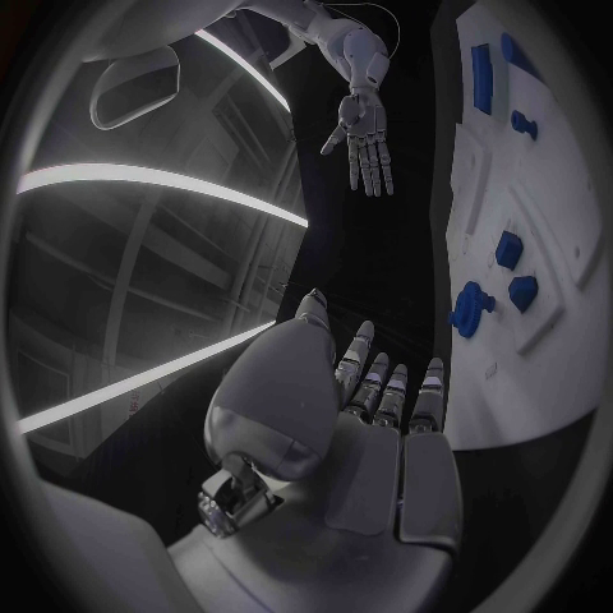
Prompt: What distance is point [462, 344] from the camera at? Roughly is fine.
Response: 0.17 m

